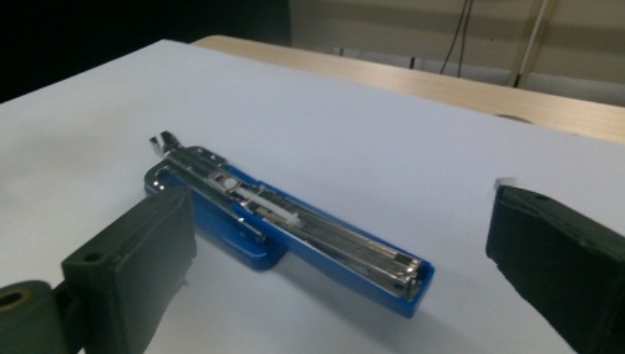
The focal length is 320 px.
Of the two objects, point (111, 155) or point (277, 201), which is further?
point (111, 155)

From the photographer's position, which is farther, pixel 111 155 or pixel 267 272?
pixel 111 155

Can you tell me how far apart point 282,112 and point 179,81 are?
0.176 m

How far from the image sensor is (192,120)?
1.091 ft

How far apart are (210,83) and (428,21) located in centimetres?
116.0

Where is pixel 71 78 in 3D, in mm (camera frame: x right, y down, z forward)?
(-351, -142, 464)

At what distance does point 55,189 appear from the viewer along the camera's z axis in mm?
269

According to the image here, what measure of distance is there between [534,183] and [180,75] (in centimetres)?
41.0

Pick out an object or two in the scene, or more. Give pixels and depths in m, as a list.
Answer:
- stapler [286, 227]: 0.170 m

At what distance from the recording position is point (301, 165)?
0.844ft

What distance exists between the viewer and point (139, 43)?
815 mm

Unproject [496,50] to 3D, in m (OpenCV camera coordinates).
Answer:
(0.700, -0.477, 1.210)

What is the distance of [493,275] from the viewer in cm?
17.1

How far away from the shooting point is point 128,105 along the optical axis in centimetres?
37.5

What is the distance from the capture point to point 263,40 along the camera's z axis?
117.6 cm

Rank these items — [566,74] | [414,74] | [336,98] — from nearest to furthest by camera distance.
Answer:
[336,98], [414,74], [566,74]

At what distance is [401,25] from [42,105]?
1287mm

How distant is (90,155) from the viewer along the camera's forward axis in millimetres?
302
